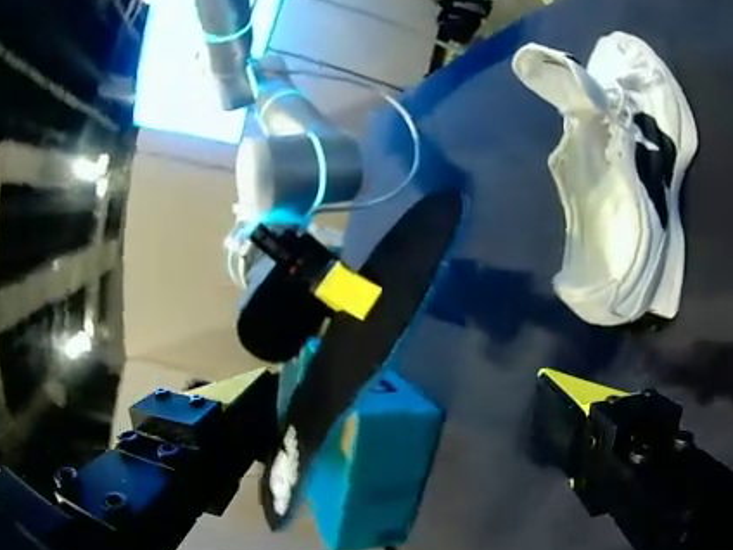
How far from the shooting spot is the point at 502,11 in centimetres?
167.7

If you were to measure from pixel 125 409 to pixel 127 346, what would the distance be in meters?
0.493

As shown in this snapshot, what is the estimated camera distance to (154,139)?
1950 mm

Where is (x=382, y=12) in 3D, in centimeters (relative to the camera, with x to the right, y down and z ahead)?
(6.6, -176.5, 202.1)

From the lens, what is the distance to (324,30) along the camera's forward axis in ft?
6.472

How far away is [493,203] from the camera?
495mm

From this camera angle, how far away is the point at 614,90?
206mm

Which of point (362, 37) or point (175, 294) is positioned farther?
point (175, 294)

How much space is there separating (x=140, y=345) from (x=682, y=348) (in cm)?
303.2

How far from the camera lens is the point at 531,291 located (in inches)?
15.92

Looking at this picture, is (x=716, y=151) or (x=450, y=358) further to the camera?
(x=450, y=358)

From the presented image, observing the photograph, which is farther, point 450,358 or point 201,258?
point 201,258

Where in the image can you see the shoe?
(619, 185)

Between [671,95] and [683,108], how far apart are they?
0.72 inches

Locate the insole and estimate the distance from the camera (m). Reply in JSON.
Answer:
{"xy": [376, 315], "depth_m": 0.204}

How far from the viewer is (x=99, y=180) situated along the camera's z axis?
13.089 ft

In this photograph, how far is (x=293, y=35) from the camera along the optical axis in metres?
1.932

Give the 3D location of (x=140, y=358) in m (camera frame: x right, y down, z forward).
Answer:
(-1.802, 0.702, 2.464)

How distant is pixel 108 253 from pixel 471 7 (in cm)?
524.0
